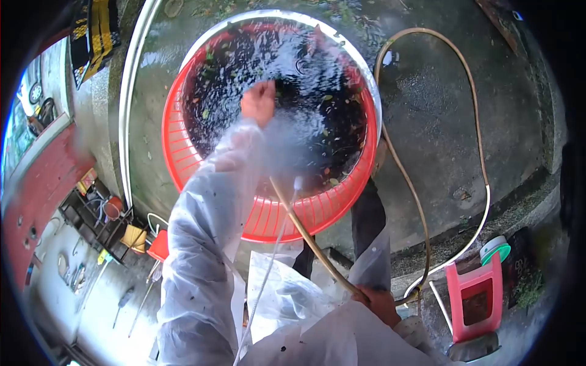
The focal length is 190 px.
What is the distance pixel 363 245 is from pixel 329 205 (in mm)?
165

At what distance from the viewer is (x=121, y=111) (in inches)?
31.36

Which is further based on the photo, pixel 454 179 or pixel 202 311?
pixel 454 179

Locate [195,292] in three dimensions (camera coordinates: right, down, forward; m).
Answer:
(-0.114, 0.128, 0.185)

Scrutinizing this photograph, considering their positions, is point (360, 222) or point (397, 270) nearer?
point (360, 222)

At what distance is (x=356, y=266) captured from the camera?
437 mm

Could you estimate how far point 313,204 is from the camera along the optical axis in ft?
2.096

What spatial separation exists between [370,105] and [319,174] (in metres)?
0.268

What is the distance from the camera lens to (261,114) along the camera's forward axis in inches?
13.44

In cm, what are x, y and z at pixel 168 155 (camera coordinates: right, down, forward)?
(-41.0, -11.5, 53.9)

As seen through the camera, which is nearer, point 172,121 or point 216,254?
point 216,254

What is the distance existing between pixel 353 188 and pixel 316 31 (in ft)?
1.377

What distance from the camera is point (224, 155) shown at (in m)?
0.308

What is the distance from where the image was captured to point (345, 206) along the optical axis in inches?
20.30

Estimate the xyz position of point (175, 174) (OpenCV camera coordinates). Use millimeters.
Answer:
(-389, -48, 560)

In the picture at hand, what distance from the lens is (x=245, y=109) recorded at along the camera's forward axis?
0.345m

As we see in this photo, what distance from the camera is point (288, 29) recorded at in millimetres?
314

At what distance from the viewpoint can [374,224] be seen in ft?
1.768

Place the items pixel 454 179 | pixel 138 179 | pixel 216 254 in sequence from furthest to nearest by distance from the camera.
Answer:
pixel 138 179, pixel 454 179, pixel 216 254

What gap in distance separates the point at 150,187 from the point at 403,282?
6.842ft

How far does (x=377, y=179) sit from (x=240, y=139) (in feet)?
2.128

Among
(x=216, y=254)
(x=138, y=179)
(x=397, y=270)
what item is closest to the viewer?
(x=216, y=254)

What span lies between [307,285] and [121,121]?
1.461 m
